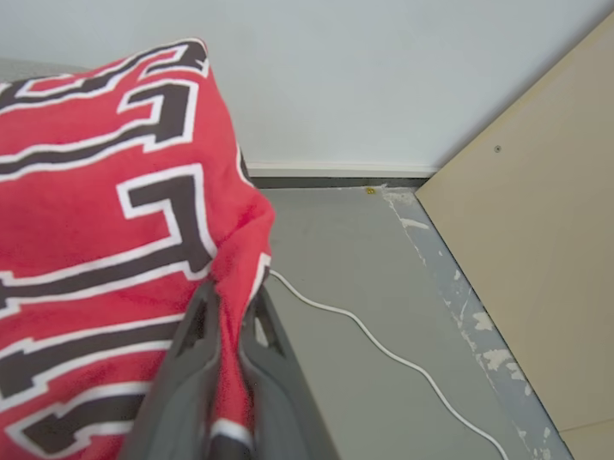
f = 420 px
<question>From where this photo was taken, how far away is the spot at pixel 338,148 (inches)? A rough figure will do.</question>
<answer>32 inches</answer>
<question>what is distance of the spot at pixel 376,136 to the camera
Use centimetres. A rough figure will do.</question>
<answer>84 centimetres</answer>
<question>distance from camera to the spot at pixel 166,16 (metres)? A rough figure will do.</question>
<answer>0.48 metres</answer>
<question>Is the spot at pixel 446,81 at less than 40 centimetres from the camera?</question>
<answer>no</answer>
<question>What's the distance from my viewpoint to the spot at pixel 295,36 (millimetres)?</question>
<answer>588 millimetres</answer>
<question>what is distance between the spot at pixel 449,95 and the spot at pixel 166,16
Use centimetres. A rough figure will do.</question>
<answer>55 centimetres</answer>
